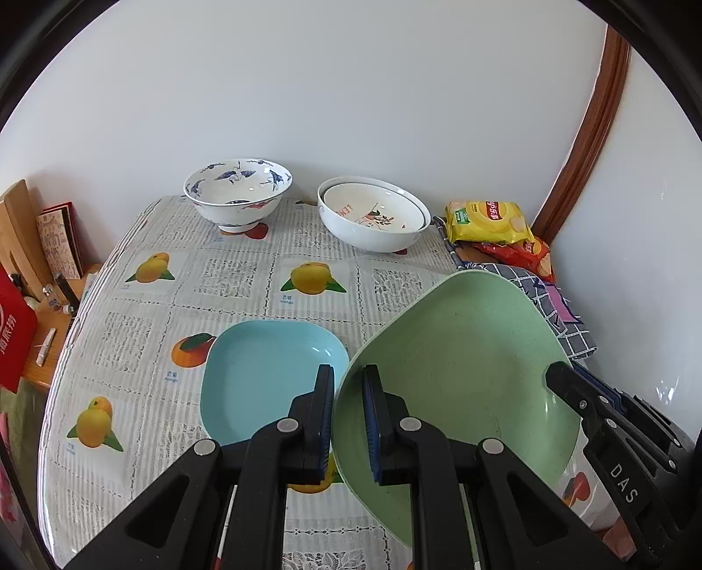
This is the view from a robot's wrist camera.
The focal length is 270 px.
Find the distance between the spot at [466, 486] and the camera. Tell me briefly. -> The camera is 6 centimeters from the spot at [466, 486].
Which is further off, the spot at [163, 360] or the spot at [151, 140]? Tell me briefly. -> I think the spot at [151, 140].
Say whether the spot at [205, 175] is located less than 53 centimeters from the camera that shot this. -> yes
